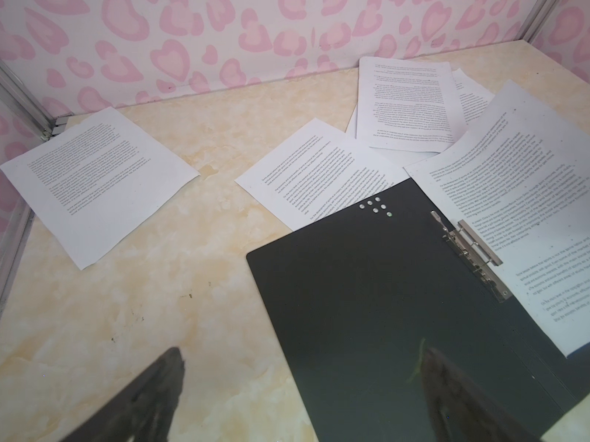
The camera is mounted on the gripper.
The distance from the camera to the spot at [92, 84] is 514 mm.
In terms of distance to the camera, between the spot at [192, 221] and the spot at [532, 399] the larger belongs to the spot at [192, 221].
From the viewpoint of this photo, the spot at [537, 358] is 272 mm away.
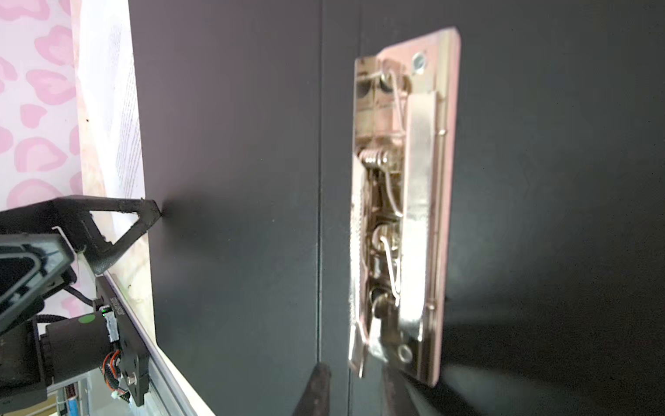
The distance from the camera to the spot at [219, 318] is 192 mm.
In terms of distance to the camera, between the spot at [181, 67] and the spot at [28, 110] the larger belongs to the spot at [28, 110].
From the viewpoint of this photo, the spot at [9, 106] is 512 mm away.
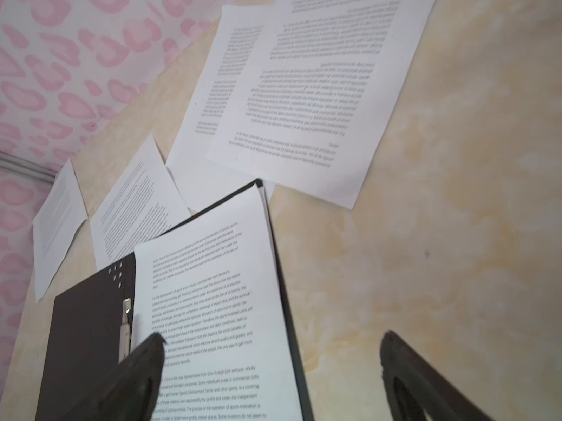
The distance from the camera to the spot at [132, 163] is 424 mm.
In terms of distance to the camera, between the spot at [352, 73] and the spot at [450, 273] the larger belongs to the spot at [352, 73].
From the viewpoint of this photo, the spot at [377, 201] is 193 mm away.
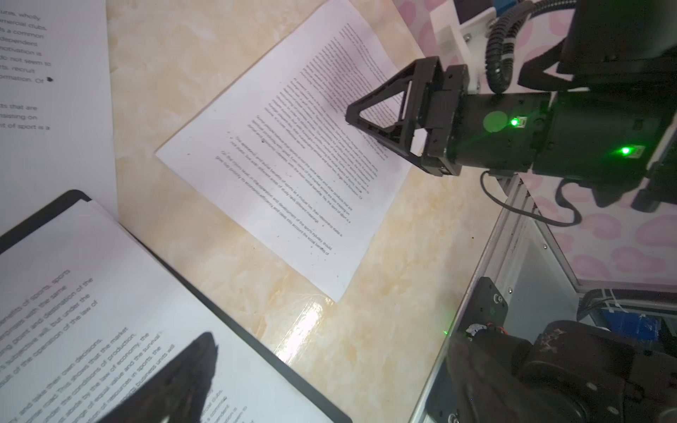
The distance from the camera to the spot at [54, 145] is 164 mm.
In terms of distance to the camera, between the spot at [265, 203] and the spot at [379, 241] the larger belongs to the spot at [379, 241].
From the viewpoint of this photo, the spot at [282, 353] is 216 mm away.
